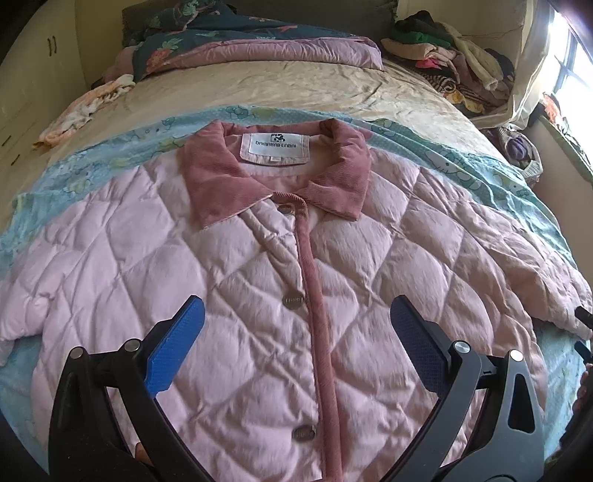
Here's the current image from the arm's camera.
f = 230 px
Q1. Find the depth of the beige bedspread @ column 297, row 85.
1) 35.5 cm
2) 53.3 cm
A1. 2

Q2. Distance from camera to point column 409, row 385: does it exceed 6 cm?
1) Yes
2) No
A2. 1

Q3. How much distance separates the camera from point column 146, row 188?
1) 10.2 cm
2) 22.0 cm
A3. 2

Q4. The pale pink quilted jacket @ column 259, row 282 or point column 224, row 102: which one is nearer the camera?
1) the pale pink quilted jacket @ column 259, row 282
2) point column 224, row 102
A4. 1

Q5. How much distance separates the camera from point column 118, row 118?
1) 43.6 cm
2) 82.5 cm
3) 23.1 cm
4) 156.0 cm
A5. 1

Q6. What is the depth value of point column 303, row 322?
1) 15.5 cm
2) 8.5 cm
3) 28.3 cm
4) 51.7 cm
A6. 1

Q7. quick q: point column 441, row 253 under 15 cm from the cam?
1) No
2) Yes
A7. 1

